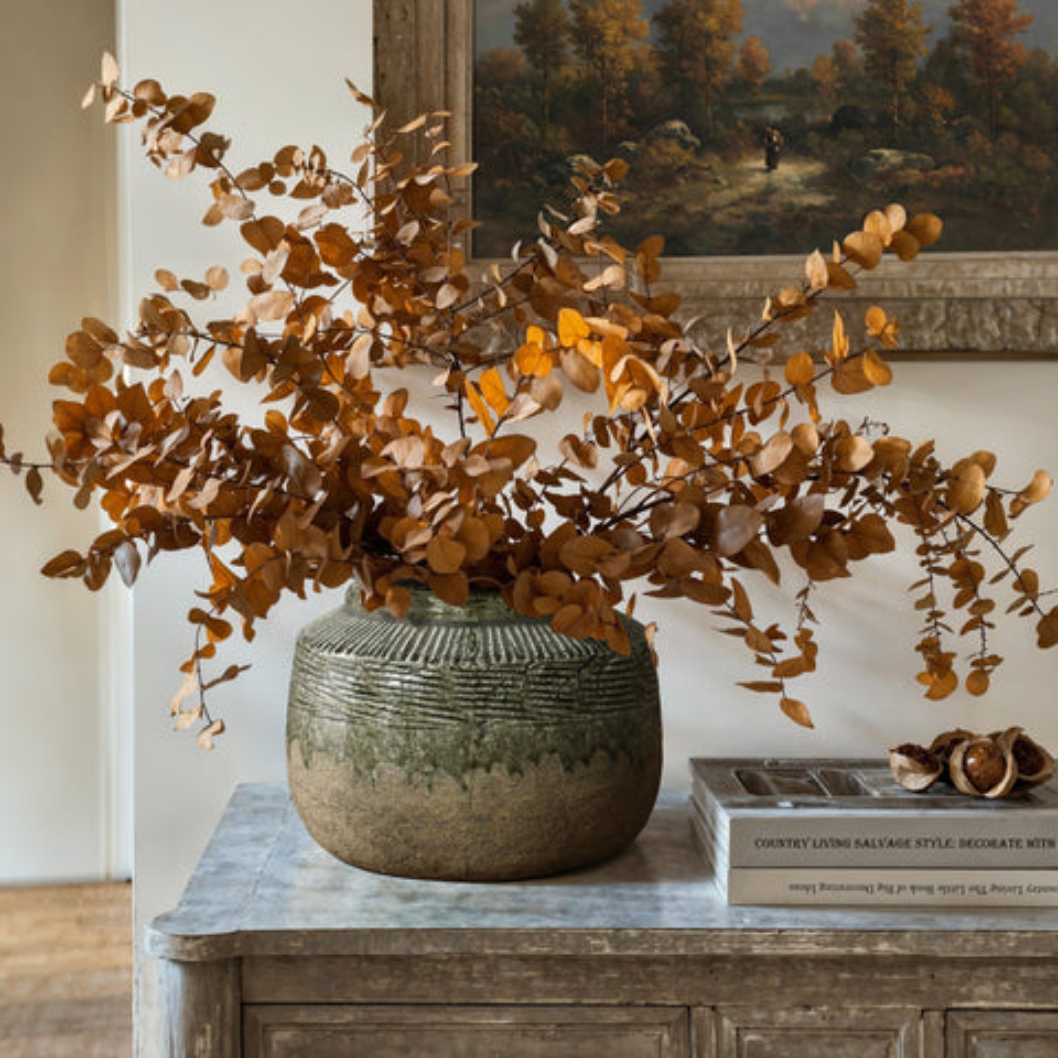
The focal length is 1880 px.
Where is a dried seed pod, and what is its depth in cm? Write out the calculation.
Location: (984, 768)
Endpoints: (948, 761), (1017, 772)
Size in the image = sqrt((1017 - 948)^2 + (772 - 761)^2) = 70 px
Real size: about 5.1 cm
Distance from the camera = focal length * real size / size in the image = 1880 * 5.1 / 70 = 137.0 cm
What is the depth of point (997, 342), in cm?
167.5
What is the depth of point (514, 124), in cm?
168.5
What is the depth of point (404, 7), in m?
1.661
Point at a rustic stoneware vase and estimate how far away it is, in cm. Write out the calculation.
Location: (468, 739)
Endpoints: (287, 721), (657, 761)
Size in the image = sqrt((657 - 287)^2 + (761 - 721)^2) = 372 px
Real size: about 26.8 cm
Distance from the camera = focal length * real size / size in the image = 1880 * 26.8 / 372 = 135.4 cm
